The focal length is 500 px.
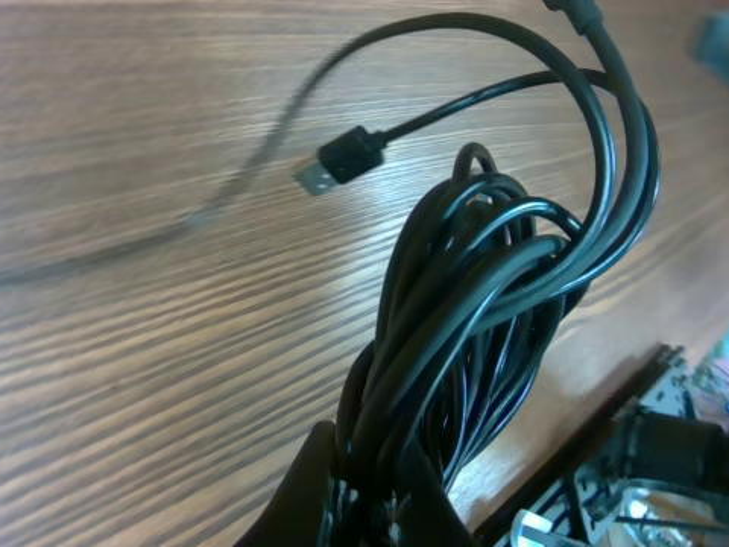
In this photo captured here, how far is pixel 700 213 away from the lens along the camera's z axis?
0.595 m

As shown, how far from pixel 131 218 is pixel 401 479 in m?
0.186

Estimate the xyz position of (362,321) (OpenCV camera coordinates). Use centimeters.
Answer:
(-0.1, 2.8, 28.6)

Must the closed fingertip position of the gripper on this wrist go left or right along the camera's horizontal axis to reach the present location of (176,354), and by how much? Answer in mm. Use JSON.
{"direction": "left", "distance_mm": 84}

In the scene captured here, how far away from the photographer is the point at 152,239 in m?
0.218

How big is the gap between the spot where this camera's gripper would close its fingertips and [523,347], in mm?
51

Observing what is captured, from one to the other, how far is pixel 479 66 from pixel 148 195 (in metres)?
0.252

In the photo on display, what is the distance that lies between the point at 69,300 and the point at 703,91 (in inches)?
28.58

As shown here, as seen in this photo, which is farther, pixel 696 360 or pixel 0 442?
pixel 696 360

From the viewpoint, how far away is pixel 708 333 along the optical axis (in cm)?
60.1

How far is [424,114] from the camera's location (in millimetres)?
317

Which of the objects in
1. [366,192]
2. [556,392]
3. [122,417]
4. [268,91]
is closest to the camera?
[122,417]

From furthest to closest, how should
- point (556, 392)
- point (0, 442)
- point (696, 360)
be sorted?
point (696, 360), point (556, 392), point (0, 442)

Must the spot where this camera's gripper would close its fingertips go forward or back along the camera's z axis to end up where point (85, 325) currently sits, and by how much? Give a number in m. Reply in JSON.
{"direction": "forward", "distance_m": 0.106}

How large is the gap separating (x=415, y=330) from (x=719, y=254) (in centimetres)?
70.1

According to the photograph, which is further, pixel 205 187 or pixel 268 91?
pixel 268 91

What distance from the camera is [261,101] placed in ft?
0.825

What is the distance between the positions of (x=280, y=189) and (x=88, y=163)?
0.088 m

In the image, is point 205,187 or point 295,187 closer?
point 205,187

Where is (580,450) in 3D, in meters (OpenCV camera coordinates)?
(0.175, 0.143, 0.395)

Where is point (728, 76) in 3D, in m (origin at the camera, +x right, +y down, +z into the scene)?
(0.161, -0.087, 0.215)

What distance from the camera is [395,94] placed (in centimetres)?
30.6

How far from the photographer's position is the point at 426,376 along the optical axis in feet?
0.290

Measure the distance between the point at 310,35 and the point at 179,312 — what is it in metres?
0.165

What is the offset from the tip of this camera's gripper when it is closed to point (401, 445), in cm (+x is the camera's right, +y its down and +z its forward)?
(0.7, -0.6, -1.4)

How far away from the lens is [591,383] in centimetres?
43.5

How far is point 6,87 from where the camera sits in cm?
18.8
